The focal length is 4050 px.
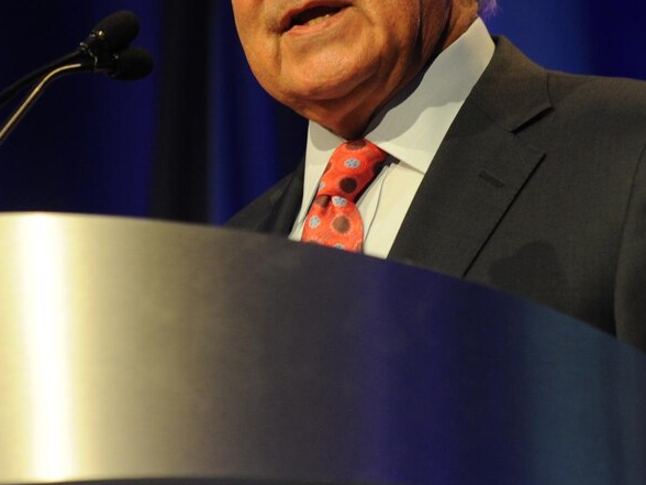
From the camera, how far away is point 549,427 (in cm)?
197

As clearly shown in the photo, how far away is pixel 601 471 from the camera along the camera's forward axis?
1.99 meters

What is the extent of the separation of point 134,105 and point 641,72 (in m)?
1.14

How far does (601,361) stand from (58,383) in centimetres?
35

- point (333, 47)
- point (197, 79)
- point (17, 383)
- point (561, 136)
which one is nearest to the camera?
point (17, 383)

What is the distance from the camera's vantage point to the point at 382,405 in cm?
188

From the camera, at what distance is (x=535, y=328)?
1.99 meters

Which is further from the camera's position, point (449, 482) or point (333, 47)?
point (333, 47)

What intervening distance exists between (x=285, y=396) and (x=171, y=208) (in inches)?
219

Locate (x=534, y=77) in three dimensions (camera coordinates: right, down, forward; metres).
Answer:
(0.20, -0.16, 3.92)

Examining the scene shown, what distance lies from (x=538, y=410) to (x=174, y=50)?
18.4ft

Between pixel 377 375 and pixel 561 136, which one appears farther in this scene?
pixel 561 136

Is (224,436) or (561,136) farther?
(561,136)

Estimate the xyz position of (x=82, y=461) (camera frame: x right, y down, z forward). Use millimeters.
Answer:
(-106, 97, 1789)

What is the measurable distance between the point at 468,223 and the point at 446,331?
1494 mm

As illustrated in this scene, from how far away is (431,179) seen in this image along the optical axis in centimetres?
356

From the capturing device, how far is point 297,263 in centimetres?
189

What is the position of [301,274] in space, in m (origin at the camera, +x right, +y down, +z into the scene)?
(-0.01, 0.01, 1.89)

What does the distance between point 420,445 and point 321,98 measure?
2.37 metres

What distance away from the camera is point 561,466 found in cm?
196

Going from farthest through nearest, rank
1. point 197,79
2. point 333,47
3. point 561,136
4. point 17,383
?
point 197,79, point 333,47, point 561,136, point 17,383

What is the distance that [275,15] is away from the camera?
433 cm

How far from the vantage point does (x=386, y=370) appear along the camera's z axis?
189 centimetres
